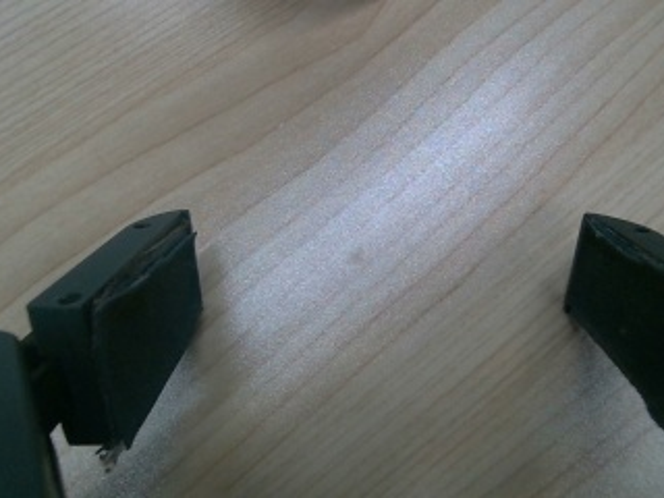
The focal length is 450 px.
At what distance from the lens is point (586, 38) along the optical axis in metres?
0.120

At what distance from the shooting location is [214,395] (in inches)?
3.80

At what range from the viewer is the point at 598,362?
0.096 metres

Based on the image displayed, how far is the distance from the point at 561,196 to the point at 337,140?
57 mm

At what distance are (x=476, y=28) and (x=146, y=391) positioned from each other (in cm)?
12.0

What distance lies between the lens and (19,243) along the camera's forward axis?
0.353ft

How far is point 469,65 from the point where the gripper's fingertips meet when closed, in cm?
5.6

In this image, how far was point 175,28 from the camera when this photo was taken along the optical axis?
0.125m

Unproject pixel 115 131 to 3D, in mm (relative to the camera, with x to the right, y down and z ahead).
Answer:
(-54, -29, 116)

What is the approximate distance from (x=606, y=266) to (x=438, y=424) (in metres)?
0.046

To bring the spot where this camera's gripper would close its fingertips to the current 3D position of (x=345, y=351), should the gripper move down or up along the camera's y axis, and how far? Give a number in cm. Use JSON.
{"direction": "down", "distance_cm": 2.0}

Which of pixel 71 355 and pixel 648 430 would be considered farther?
pixel 648 430

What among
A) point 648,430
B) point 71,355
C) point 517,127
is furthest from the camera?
point 517,127

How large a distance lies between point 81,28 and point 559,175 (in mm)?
132

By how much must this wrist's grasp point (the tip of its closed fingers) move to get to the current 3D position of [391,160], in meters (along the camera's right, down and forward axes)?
(-0.001, -0.024, 0.000)

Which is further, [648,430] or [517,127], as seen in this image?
[517,127]

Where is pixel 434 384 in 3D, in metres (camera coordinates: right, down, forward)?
(0.022, 0.029, 0.095)

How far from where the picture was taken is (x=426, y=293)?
3.99 inches

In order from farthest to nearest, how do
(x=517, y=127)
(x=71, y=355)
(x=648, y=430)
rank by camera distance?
(x=517, y=127) > (x=648, y=430) > (x=71, y=355)

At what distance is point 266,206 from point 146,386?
5.0 centimetres

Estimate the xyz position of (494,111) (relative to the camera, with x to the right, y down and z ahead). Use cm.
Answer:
(4.2, -3.6, 11.4)

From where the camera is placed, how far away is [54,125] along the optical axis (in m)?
0.117

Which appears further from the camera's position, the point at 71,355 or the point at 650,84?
the point at 650,84

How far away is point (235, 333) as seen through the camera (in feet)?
0.328

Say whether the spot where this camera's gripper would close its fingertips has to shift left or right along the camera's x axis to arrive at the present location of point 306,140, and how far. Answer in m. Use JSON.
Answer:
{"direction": "left", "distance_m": 0.022}

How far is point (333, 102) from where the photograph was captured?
4.58 inches

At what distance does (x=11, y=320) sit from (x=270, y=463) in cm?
6.5
